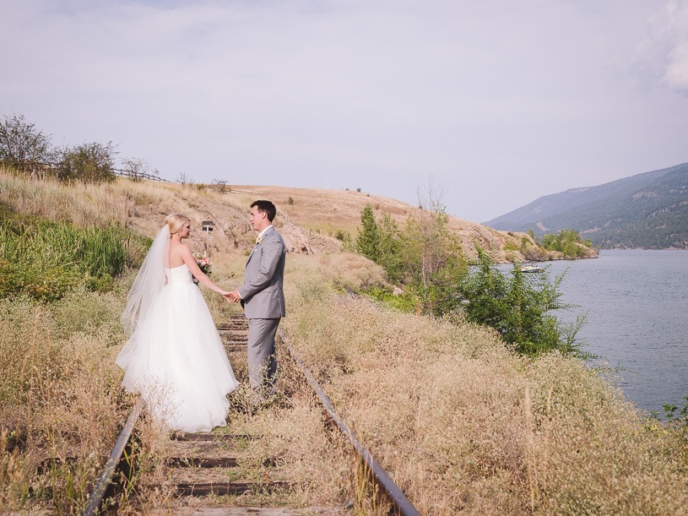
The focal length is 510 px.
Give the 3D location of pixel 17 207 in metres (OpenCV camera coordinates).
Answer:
(-11.16, -1.73, 17.22)

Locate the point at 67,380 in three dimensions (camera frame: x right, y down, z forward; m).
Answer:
(-3.51, 1.55, 6.42)

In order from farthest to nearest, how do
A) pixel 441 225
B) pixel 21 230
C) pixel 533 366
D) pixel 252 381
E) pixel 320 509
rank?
pixel 441 225 > pixel 21 230 > pixel 533 366 > pixel 252 381 > pixel 320 509

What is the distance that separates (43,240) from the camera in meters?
13.7

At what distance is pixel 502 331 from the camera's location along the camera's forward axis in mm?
11934

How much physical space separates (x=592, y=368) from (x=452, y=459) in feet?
16.0

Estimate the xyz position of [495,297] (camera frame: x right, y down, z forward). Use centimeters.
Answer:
(362, 95, 1236)

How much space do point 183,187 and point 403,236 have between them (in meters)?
15.6

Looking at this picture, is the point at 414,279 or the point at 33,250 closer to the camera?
the point at 33,250

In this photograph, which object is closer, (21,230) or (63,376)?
(63,376)

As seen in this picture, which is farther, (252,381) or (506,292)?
(506,292)

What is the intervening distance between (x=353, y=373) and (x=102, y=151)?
27.0 metres

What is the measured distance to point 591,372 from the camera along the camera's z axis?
755cm

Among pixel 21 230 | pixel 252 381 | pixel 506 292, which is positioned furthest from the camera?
pixel 21 230

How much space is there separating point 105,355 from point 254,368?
2543 mm

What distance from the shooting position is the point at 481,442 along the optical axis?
4.97 metres

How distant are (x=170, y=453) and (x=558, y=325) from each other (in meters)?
10.1

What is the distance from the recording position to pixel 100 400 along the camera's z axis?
211 inches

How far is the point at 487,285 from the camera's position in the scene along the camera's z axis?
41.0 feet

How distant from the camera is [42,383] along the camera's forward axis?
6.21 meters

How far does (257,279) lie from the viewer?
248 inches

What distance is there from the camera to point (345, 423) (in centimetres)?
519

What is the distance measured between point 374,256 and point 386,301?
1346 cm
